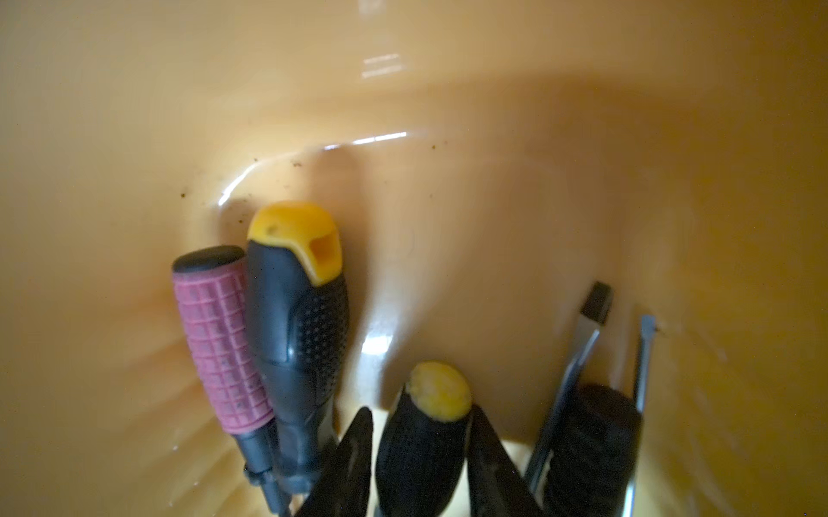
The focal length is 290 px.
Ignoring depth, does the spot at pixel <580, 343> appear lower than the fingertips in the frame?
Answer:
No.
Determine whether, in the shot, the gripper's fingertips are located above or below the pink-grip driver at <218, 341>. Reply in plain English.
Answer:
The gripper's fingertips appear below the pink-grip driver at <218, 341> in the shot.
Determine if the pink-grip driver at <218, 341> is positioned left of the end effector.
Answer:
Yes.
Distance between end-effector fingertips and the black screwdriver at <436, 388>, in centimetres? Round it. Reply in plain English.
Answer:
The gap between the jaw tips and the black screwdriver at <436, 388> is about 2 cm.
